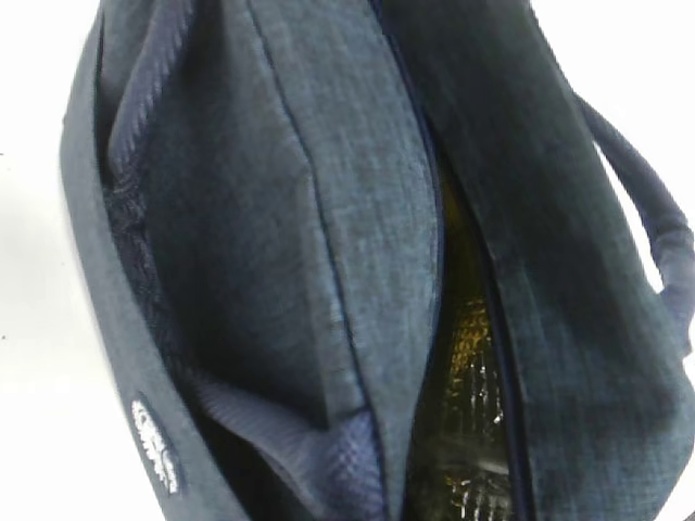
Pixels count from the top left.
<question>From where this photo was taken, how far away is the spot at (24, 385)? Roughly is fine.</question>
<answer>The spot at (24, 385) sits about 0.26 m away.</answer>
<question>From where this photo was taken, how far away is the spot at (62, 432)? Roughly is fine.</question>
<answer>The spot at (62, 432) sits about 0.26 m away.</answer>
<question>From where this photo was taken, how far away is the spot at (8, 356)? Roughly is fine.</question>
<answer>The spot at (8, 356) sits about 0.26 m away.</answer>
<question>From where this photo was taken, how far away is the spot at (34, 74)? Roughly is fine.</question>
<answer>The spot at (34, 74) sits about 0.27 m away.</answer>
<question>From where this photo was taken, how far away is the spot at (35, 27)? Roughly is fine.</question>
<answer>The spot at (35, 27) sits about 0.27 m away.</answer>
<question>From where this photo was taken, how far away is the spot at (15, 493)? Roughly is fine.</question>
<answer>The spot at (15, 493) sits about 0.25 m away.</answer>
